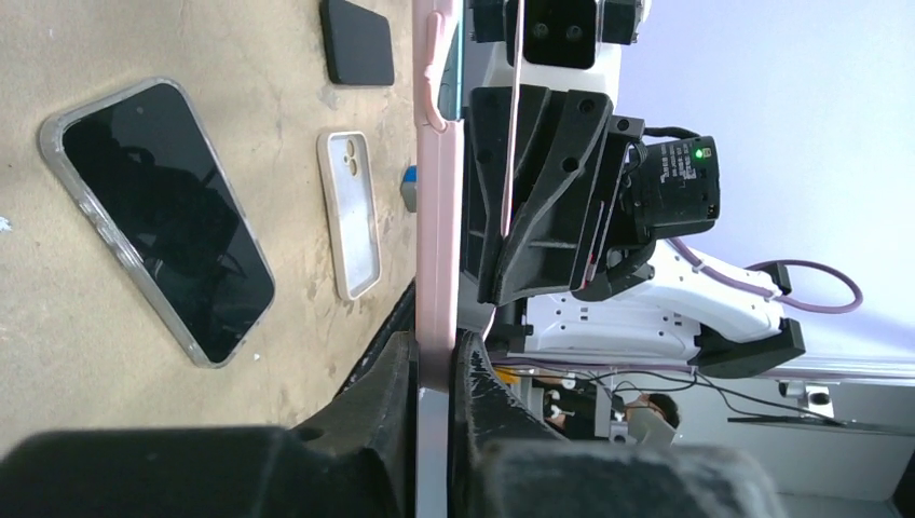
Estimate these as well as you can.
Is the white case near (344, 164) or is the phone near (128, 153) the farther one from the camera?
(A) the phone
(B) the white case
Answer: B
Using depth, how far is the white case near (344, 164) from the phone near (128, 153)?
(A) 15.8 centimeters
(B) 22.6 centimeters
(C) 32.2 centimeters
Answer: B
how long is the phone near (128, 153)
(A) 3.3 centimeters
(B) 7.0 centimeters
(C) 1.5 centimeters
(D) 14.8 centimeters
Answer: D
